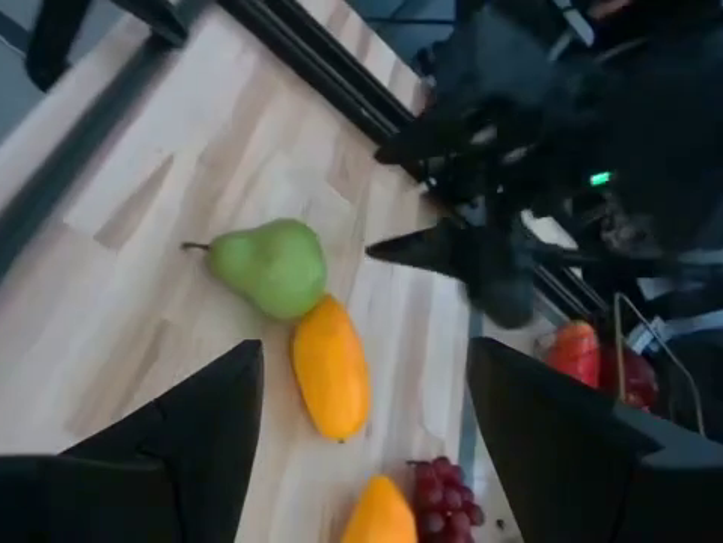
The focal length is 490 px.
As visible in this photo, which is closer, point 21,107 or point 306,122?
point 306,122

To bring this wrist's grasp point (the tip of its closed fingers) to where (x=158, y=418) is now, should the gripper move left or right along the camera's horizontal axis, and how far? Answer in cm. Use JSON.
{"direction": "left", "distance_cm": 2.9}

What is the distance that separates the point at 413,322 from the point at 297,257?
200mm

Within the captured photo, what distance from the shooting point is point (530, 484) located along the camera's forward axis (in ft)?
0.27

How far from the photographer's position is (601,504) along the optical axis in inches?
2.59

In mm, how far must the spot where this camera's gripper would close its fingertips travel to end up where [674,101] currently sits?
146

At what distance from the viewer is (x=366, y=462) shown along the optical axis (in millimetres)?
413

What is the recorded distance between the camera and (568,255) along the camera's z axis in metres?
0.69

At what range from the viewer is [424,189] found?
0.62 meters

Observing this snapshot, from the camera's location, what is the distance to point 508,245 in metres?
0.24

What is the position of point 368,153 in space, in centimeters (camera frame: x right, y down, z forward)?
(0.7, -13.7, 57.2)

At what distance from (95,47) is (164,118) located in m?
0.07

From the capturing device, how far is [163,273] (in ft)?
1.12

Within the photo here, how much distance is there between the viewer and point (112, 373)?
293 mm

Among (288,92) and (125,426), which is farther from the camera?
(288,92)

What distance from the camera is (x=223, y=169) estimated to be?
1.354ft

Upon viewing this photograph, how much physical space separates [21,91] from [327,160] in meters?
1.02

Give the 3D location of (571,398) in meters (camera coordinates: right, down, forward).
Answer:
(0.032, 0.019, 0.077)

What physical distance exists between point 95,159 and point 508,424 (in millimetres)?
343

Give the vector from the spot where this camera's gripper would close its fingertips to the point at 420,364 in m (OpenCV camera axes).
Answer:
(0.059, 0.075, 0.397)

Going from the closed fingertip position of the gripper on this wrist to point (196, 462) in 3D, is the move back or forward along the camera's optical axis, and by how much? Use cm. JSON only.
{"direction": "back", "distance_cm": 4.6}

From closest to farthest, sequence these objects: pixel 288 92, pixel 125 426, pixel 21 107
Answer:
pixel 125 426, pixel 288 92, pixel 21 107

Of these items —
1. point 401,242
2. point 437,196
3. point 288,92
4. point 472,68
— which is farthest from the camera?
point 437,196

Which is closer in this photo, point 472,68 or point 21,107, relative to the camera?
point 472,68

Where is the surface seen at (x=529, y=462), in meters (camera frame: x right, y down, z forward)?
(0.028, 0.032, 0.083)

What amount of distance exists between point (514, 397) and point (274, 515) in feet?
1.00

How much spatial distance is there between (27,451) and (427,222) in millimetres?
468
